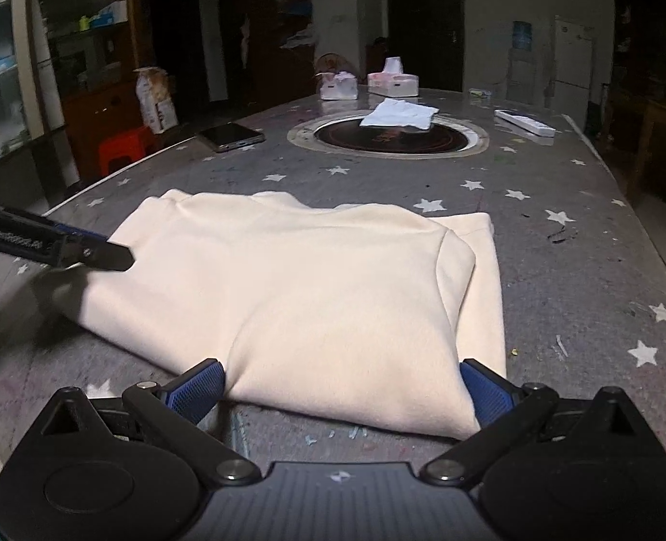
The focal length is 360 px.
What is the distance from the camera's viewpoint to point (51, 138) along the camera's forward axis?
4.203 ft

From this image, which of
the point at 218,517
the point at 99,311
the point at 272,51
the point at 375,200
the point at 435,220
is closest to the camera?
the point at 218,517

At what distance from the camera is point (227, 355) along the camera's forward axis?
15.6cm

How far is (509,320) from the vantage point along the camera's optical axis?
18.3 cm

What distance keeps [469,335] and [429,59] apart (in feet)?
16.352

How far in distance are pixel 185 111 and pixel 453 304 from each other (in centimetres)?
496.6

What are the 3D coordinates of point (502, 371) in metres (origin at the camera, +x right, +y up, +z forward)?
(0.076, -0.045, 0.144)

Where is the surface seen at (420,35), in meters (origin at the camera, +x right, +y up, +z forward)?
(1.140, 3.131, 3.933)

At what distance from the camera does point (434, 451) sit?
12.7 cm

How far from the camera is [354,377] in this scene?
0.137m

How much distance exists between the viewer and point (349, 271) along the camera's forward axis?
7.12 inches

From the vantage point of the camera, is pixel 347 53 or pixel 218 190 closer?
pixel 218 190

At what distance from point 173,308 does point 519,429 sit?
173 millimetres

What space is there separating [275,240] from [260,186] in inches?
6.23

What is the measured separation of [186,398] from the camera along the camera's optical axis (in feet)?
0.346

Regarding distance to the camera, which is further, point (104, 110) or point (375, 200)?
point (104, 110)

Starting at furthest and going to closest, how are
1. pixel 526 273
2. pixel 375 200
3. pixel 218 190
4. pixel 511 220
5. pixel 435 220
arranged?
pixel 218 190, pixel 375 200, pixel 511 220, pixel 435 220, pixel 526 273

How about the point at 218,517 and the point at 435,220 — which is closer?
the point at 218,517

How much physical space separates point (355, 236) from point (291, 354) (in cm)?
9.0

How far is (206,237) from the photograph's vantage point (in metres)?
0.227

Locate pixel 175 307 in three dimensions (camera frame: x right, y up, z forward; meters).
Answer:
(-0.085, -0.020, 0.181)

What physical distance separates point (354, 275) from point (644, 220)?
253.0cm

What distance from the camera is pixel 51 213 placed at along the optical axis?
0.371 m
